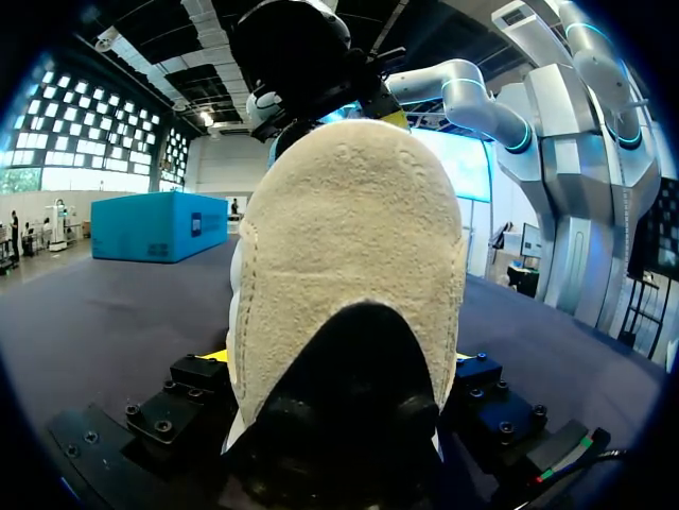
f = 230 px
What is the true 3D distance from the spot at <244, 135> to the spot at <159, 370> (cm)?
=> 715.7 centimetres.
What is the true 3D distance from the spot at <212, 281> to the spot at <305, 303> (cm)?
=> 28.9 centimetres.
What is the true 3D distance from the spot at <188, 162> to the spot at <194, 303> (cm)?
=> 765.7 centimetres.
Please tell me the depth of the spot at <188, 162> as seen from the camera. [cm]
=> 547.8 centimetres.
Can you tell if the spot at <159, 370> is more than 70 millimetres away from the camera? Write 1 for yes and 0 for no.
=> 1
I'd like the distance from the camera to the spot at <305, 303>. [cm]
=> 5.3 centimetres.
